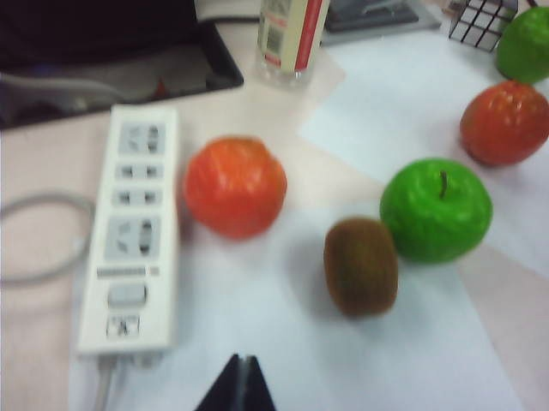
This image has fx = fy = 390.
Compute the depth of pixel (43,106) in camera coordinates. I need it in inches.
That's 14.1 inches.
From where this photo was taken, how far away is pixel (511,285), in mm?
328 millimetres or so.
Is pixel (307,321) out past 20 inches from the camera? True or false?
false
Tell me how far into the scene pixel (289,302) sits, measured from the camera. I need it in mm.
Estimated at 293 millimetres.
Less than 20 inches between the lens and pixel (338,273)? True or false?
true
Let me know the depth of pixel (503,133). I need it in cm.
Looks like 34.8 centimetres.
